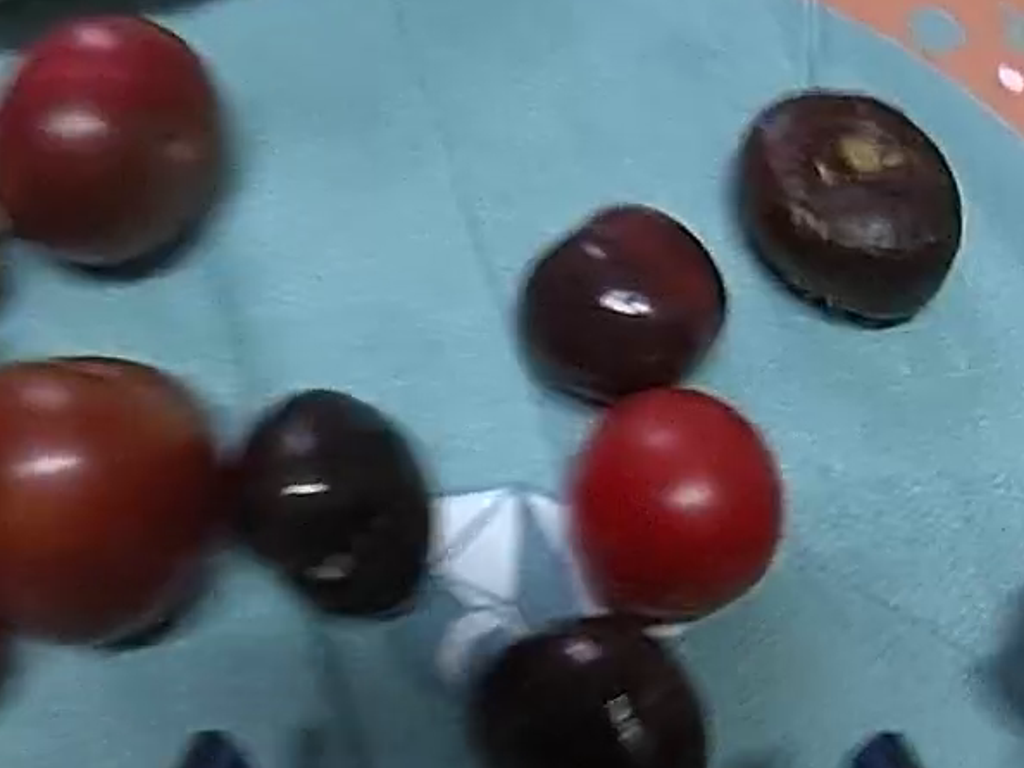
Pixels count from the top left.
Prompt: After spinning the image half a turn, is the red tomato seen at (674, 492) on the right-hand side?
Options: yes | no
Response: no

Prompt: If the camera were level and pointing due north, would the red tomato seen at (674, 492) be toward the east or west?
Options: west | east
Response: east

